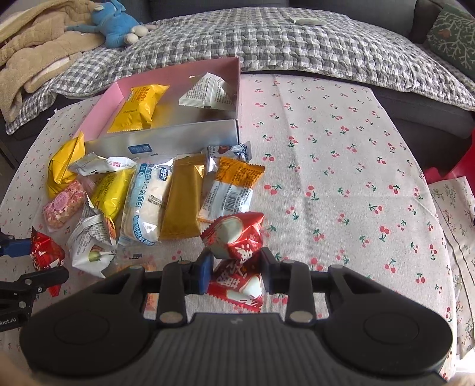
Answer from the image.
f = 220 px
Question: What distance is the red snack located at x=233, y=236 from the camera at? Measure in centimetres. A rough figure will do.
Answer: 12 centimetres

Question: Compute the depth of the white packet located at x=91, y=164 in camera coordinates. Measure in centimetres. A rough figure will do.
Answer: 21 centimetres

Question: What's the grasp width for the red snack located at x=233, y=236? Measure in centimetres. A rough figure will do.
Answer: 3 centimetres

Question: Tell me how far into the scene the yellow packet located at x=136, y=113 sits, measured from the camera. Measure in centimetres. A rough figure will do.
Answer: 27 centimetres

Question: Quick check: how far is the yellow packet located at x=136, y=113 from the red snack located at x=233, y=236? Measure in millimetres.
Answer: 251 millimetres

